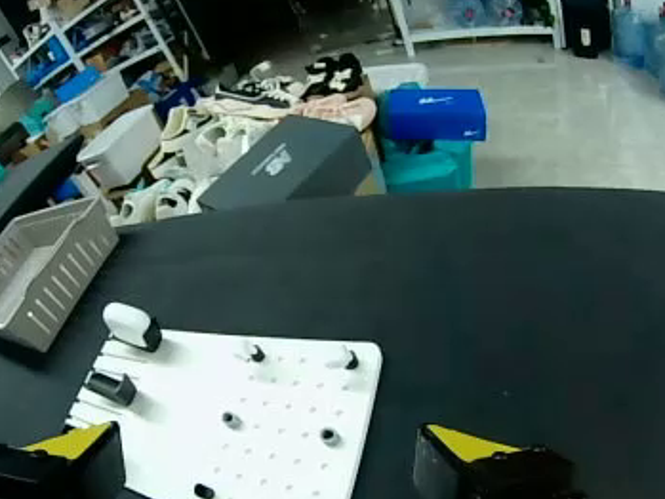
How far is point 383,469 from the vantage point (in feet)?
0.768

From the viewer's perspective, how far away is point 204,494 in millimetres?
235

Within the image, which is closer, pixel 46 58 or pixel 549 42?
pixel 549 42

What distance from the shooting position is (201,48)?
3410mm

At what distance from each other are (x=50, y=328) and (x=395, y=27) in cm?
349.6

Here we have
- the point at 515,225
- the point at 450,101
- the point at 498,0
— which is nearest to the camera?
the point at 515,225

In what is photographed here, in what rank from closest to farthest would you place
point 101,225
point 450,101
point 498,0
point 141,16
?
point 101,225 → point 450,101 → point 498,0 → point 141,16

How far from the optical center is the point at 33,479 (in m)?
0.050

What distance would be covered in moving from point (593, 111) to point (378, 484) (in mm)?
2237

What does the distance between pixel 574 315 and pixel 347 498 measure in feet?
0.702

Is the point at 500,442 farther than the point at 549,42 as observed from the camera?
No

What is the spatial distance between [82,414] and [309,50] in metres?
3.793

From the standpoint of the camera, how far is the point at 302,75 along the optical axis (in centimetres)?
303.6

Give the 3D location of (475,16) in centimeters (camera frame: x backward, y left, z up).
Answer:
(-250.1, -111.8, 173.3)

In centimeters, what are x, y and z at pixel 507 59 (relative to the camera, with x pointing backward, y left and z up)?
(-237.9, -124.7, 131.1)

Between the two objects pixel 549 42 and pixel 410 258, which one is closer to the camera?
pixel 410 258

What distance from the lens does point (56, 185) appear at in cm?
125.8

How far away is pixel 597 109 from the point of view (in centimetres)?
173.7

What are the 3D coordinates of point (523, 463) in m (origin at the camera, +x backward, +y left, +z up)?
(-0.070, -0.043, -0.044)

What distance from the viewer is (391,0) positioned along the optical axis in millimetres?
2623

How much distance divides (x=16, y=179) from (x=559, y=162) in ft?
7.678

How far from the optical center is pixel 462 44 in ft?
8.947

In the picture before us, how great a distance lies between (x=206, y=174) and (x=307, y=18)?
11.550ft
